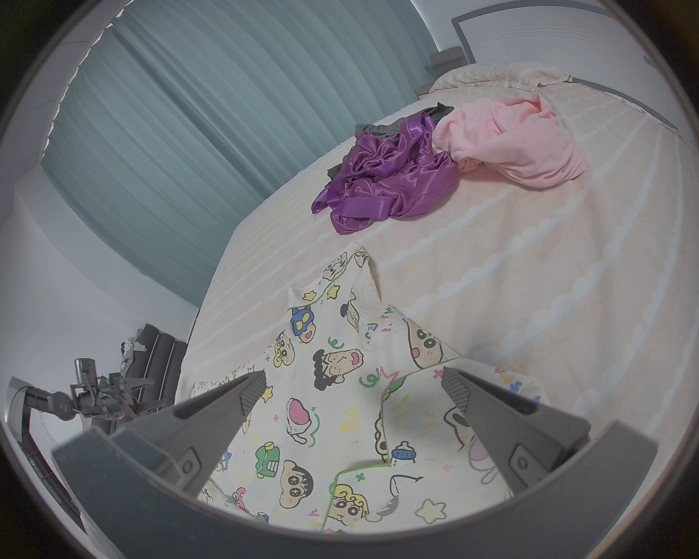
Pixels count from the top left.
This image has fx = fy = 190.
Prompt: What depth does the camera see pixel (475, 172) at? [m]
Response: 0.245 m.

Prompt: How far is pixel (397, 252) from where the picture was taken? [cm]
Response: I'd estimate 24.7 cm.

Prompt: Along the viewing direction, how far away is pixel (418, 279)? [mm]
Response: Looks like 206 mm.

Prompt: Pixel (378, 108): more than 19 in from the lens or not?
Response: yes

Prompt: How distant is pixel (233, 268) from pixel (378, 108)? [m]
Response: Looks like 1.398 m.

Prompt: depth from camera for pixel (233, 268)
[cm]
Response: I'd estimate 61.7 cm.

